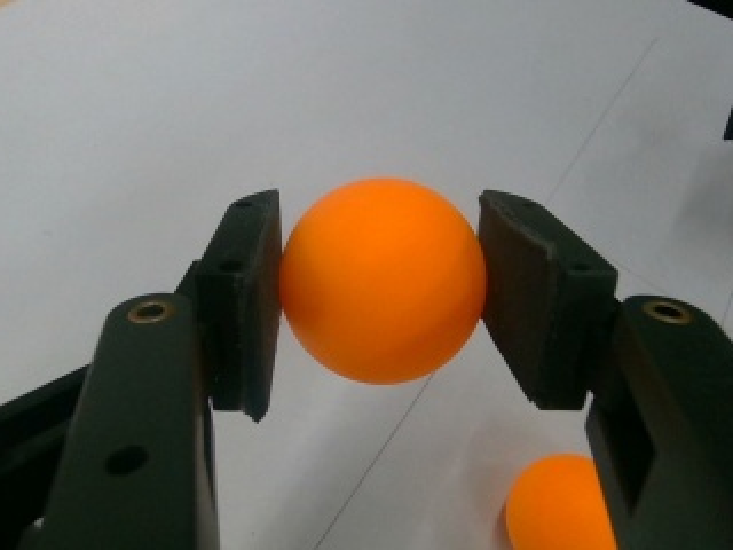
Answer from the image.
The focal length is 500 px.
**Question:** How far does the camera sit from the spot at pixel (x=704, y=147)? No need to be exact. Write numbers in words.
**Answer:** Two hundred eighty-seven millimetres

**Question:** I want to know how far the spot at pixel (x=539, y=363) is from the camera. No need to be exact. Write numbers in words.
**Answer:** Eighty-six millimetres

**Question:** What's the camera depth reading for the spot at pixel (x=626, y=218)? No need to be exact. Write numbers in words.
**Answer:** Two hundred fifty millimetres

**Question:** How much extra distance from the camera does the spot at pixel (x=308, y=42) have compared with the spot at pixel (x=292, y=516)? No need to be exact. Write numbers in words.
**Answer:** One hundred twenty-two millimetres

**Question:** Which is farther away in this picture, the spot at pixel (x=731, y=46) or the spot at pixel (x=585, y=285)?
**Answer:** The spot at pixel (x=731, y=46)

**Question:** What's the straight distance from the spot at pixel (x=539, y=363) over to the spot at pixel (x=731, y=46)? No need to be exact. Write numbers in words.
**Answer:** Three hundred seventy-seven millimetres

